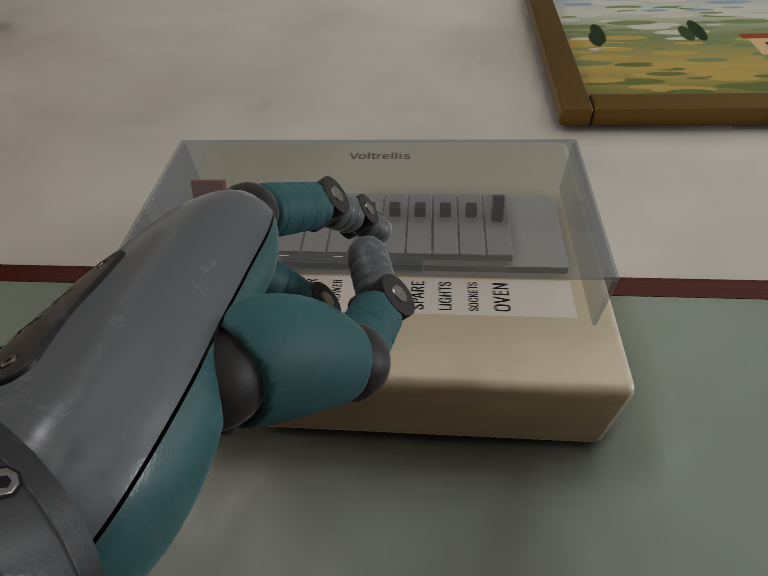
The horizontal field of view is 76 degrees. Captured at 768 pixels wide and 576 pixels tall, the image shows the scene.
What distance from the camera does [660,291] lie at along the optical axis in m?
0.405

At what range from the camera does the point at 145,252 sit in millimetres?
102

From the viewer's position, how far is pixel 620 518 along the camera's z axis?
298mm

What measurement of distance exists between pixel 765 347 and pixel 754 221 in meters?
0.148

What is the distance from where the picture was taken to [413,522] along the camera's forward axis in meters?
0.302

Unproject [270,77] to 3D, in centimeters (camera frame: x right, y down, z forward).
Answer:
(-15.7, -29.1, 67.5)

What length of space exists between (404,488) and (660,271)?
287 mm

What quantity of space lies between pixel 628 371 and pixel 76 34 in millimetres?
949

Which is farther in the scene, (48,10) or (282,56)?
(48,10)

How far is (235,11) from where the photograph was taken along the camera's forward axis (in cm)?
82.8

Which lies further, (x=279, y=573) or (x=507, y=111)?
(x=507, y=111)

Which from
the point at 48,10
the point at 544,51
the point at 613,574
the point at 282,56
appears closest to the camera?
the point at 613,574

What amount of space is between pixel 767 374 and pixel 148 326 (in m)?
0.421

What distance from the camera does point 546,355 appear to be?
286 millimetres

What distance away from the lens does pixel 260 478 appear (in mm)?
324

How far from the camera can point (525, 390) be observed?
0.276m

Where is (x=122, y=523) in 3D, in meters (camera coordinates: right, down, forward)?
(-0.037, 0.033, 0.068)

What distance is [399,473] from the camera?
32.2 centimetres

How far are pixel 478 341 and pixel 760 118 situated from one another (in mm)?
487

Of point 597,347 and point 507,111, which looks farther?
point 507,111

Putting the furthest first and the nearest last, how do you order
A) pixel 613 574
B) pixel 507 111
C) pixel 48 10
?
pixel 48 10 → pixel 507 111 → pixel 613 574

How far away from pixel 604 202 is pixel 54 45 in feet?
2.800

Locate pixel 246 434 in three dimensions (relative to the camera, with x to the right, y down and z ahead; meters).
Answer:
(-0.097, 0.103, 0.344)
